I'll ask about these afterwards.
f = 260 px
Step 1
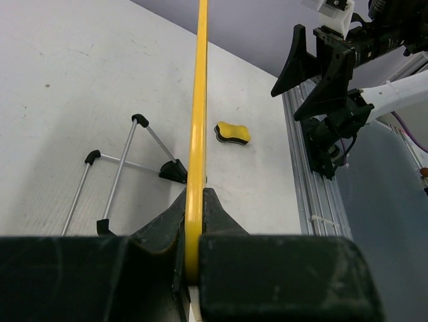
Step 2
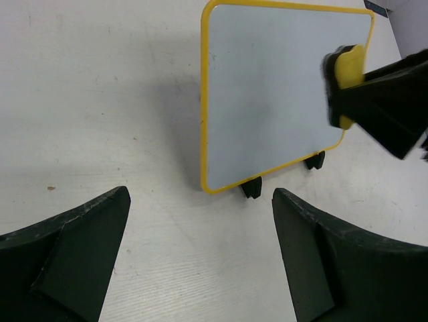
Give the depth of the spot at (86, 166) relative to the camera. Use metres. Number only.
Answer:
0.291
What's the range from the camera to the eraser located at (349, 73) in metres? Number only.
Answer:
0.226
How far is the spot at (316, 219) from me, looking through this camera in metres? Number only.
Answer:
0.095
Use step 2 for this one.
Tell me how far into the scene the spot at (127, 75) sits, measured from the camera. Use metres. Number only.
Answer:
0.339
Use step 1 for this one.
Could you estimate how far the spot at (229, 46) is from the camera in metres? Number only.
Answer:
0.781
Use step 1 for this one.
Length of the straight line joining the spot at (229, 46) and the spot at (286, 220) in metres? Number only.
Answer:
0.550
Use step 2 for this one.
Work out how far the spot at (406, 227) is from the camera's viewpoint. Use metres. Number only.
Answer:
0.547
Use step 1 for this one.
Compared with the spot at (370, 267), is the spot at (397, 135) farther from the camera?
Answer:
yep
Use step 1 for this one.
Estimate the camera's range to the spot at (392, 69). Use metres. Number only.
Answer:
0.799
